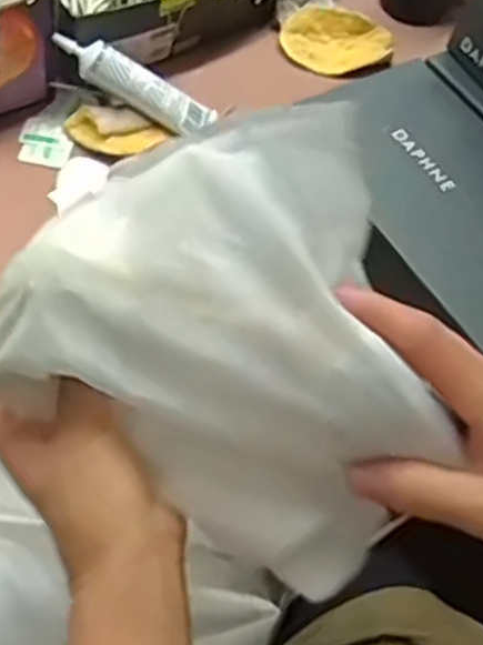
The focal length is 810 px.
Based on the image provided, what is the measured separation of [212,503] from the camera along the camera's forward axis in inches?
14.29

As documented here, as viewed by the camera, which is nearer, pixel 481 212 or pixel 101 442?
pixel 101 442

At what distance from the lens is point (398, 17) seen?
3.056 ft

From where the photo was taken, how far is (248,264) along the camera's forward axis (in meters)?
0.349

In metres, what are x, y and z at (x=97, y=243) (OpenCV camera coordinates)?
(-0.064, -0.035, 0.354)

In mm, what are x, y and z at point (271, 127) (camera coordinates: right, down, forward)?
(13, -86, 353)

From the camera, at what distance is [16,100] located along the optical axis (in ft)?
2.458

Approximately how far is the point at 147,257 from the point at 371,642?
0.359 metres

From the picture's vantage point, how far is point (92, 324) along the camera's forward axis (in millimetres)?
339

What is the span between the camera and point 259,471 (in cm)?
36.0

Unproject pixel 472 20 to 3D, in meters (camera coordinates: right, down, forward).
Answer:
(0.201, -0.265, 0.713)

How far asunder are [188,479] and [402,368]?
10.4cm

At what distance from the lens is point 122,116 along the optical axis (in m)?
0.739

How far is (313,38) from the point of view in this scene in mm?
847

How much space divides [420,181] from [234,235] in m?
0.359

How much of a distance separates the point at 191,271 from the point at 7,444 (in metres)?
0.127

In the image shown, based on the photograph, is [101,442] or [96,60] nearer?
[101,442]

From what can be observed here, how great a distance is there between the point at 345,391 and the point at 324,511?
0.056 metres

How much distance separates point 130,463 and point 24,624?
0.176m

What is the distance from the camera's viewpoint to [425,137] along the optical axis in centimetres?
67.8
